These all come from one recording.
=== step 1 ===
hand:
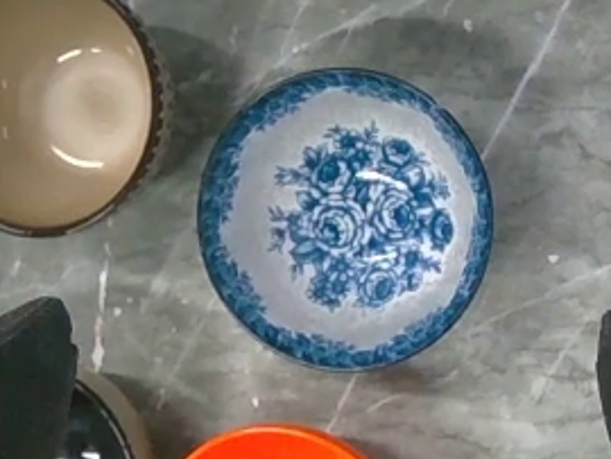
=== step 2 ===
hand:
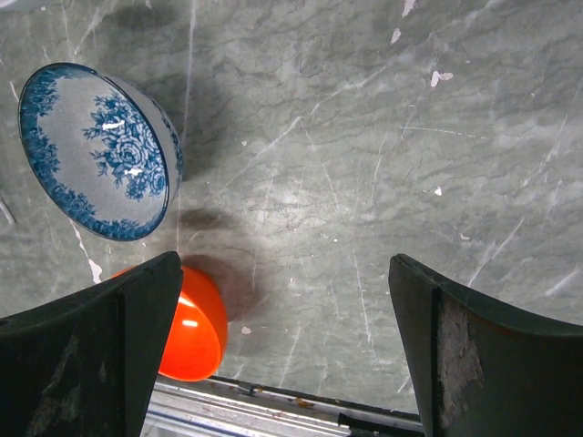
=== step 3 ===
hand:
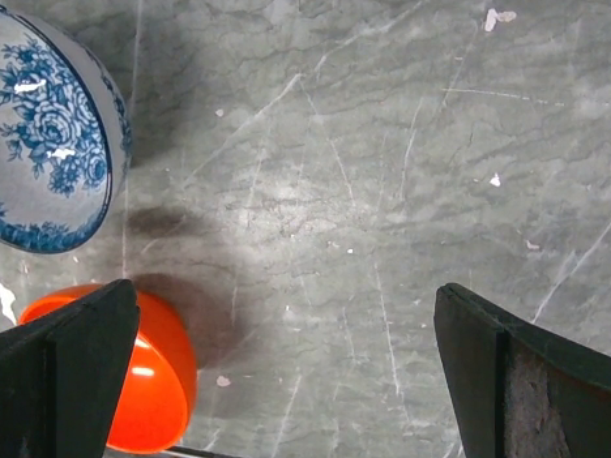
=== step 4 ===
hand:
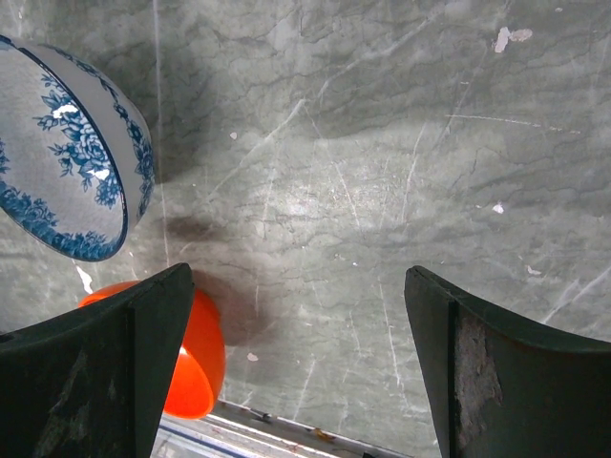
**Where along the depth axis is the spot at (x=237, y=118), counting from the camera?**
I'd estimate 19.3 cm.

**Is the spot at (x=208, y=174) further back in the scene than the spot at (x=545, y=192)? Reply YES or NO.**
YES

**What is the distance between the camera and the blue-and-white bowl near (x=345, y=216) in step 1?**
That's 39.7 cm.

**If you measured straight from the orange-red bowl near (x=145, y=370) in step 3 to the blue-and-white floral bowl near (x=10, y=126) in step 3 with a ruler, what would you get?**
16.7 cm

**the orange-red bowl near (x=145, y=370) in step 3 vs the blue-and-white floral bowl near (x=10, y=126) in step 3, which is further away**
It would be the orange-red bowl.

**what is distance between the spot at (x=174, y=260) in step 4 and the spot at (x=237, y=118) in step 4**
It's about 13.1 cm.

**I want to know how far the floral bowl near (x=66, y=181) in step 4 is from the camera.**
Around 23.6 cm.

